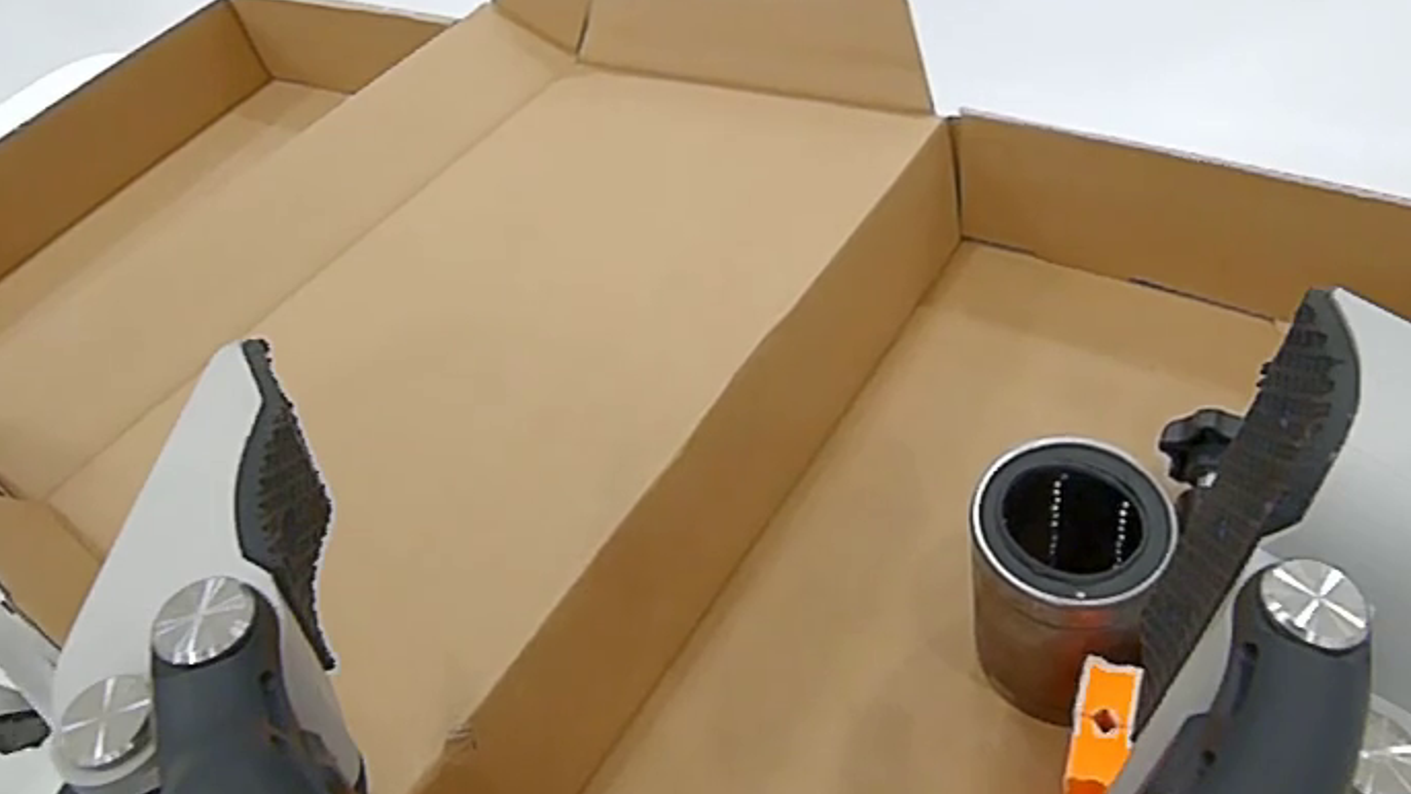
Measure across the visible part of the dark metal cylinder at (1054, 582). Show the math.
Real size: about 7.8 cm
Opposite edges: (1017, 703), (1097, 444)
Apparent size = sqrt((1097 - 1017)^2 + (703 - 444)^2) = 271 px
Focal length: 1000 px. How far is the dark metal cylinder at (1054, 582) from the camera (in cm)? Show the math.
Distance from the camera = focal length * real size / apparent size = 1000 * 7.8 / 271 = 28.8 cm
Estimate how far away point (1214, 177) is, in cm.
35.2
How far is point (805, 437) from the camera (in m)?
0.359
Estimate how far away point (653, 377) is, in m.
0.329
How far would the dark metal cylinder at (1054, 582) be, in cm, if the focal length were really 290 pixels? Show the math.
Distance from the camera = focal length * real size / apparent size = 290 * 7.8 / 271 = 8.3 cm
